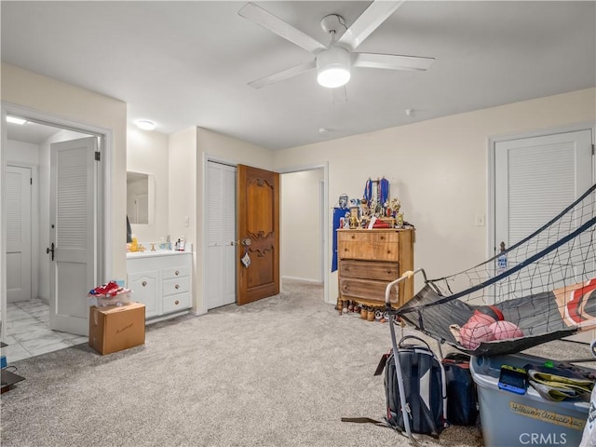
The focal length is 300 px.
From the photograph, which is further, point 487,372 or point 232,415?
point 232,415

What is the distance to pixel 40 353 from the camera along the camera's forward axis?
2.65m

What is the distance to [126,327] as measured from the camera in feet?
8.96

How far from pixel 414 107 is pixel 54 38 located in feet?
10.6

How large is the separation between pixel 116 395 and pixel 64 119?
243 centimetres

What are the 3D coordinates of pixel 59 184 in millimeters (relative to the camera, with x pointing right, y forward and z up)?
(-2611, 3227, 422)

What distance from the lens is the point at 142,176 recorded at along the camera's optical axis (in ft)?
13.0

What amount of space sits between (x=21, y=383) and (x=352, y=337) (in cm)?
273

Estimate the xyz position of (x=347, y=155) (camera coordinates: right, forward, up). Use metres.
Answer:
(0.73, 4.35, 0.99)

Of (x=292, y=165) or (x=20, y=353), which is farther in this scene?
(x=292, y=165)

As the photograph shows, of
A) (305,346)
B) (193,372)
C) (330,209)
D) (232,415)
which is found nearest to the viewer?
(232,415)

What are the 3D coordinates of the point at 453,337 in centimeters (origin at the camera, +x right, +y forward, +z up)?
(83, 157, -61)

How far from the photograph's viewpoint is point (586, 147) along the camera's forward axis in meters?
2.87

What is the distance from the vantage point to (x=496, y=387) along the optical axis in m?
1.38

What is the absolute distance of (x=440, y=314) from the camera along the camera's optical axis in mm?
1936

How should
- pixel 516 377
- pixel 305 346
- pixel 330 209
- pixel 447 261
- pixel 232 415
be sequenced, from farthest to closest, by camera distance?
1. pixel 330 209
2. pixel 447 261
3. pixel 305 346
4. pixel 232 415
5. pixel 516 377

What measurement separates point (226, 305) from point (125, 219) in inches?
74.8

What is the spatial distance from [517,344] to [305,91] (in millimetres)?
2563

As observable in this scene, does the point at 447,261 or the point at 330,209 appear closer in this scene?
the point at 447,261

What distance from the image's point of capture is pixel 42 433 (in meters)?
1.62

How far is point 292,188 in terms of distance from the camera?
6535mm

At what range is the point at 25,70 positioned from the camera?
2.49 m

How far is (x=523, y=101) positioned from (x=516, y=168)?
2.30 ft
